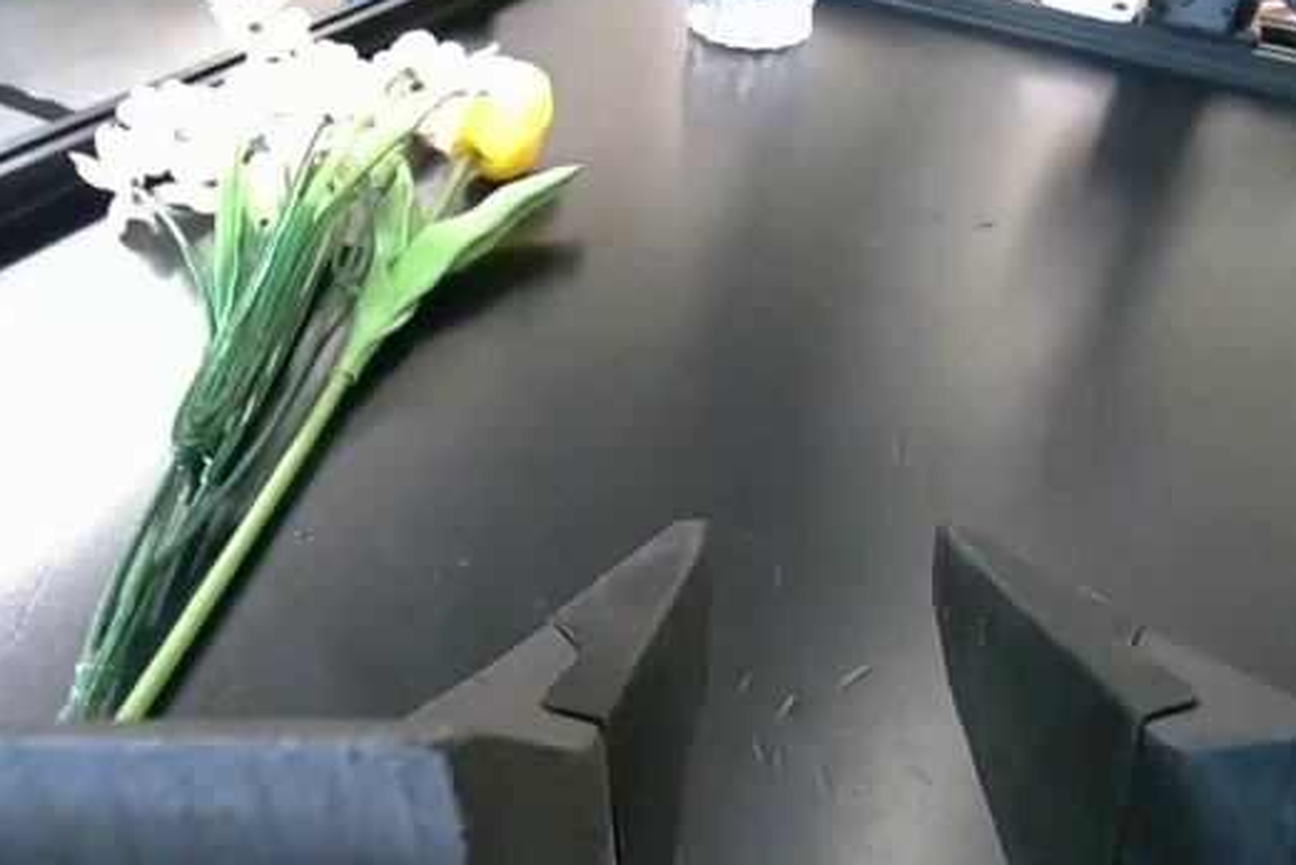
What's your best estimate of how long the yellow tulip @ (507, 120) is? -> approximately 4.5 centimetres
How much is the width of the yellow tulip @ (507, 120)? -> approximately 2.8 centimetres
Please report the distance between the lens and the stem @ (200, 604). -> approximately 17.9 centimetres
